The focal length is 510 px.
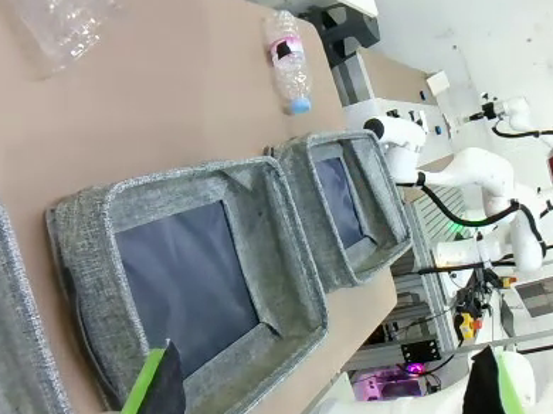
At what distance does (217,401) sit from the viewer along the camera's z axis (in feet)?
1.572

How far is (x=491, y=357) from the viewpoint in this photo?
0.118 meters

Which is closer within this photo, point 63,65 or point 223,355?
point 63,65

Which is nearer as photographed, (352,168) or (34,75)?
(34,75)

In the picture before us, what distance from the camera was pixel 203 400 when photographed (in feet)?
1.590

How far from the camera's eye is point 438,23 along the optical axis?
3318mm

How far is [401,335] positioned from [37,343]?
198.5 cm

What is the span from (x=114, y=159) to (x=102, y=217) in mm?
145

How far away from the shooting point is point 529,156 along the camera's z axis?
3057 millimetres

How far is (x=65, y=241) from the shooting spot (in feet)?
1.254

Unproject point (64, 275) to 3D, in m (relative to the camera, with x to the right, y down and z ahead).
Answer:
(-0.172, 0.054, 0.391)

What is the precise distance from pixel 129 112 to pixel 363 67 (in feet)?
5.388

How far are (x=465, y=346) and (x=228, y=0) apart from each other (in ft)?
5.781

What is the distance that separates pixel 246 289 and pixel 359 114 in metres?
1.244

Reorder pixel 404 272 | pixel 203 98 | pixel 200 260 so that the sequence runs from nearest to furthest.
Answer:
pixel 200 260 < pixel 203 98 < pixel 404 272

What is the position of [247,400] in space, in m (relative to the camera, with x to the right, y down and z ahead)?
(-0.028, 0.180, 0.457)

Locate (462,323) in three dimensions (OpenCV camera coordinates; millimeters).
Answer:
(761, 475, 1974)

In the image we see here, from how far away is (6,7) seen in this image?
1.337ft

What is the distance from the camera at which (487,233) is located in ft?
6.318

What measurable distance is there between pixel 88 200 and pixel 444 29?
344.2cm

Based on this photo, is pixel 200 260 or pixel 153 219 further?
pixel 200 260

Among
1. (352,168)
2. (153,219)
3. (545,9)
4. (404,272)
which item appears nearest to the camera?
(153,219)

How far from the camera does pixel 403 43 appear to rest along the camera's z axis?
3.464 meters
